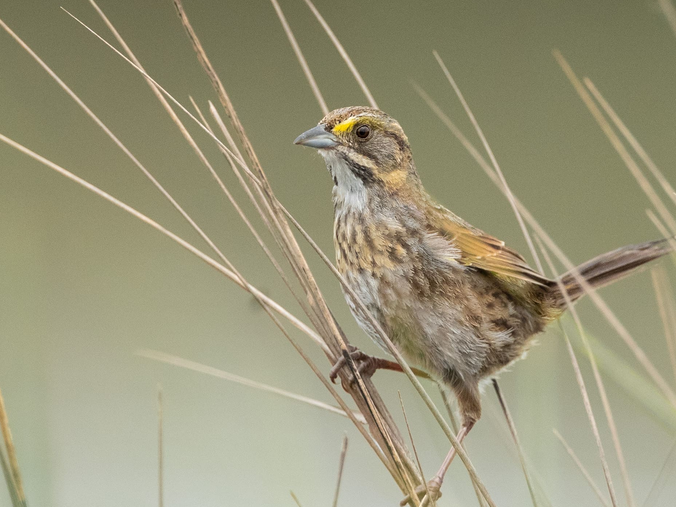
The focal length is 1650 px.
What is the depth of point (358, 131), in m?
0.51
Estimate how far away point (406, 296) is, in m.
0.49
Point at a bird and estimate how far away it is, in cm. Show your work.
Position in the image: (435, 269)
Opposite edges: (301, 135), (520, 354)
Apparent size = sqrt((520 - 301)**2 + (354 - 135)**2) = 310 px
Real size ~ 9.3 cm
Distance from the camera = focal length * real size / apparent size = 1650 * 9.3 / 310 = 49.5 cm
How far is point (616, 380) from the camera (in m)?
0.36
